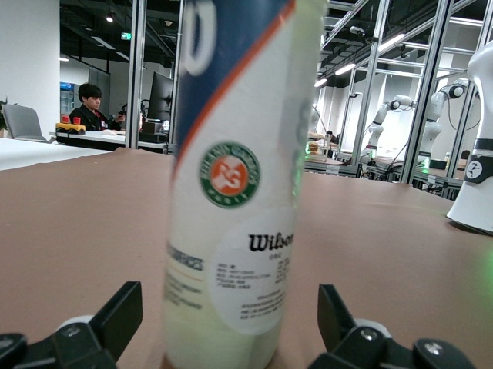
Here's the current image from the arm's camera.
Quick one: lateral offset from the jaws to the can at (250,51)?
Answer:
Right 0.011 m
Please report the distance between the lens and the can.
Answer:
About 0.127 m
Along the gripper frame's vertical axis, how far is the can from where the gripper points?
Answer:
Up 0.123 m
